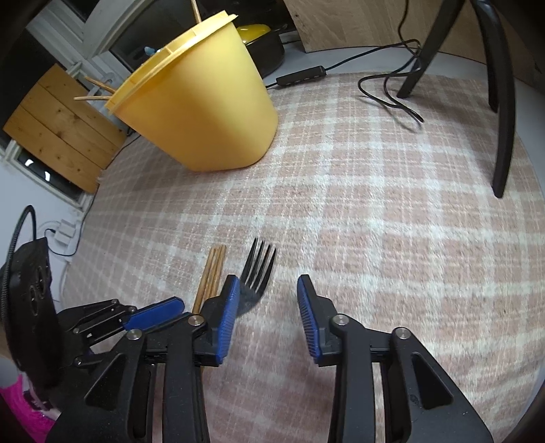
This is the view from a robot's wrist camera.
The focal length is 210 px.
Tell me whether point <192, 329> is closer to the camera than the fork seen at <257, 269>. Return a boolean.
True
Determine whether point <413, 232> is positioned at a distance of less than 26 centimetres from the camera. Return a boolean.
True
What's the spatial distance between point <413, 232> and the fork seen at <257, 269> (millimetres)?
118 millimetres.
